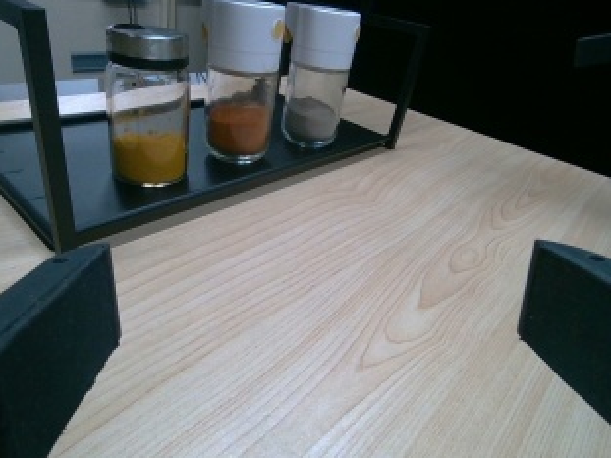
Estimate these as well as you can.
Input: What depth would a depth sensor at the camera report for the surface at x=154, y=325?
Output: 9.9 inches
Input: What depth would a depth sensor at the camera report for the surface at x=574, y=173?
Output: 25.5 inches
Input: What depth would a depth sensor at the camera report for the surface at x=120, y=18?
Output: 58.7 inches
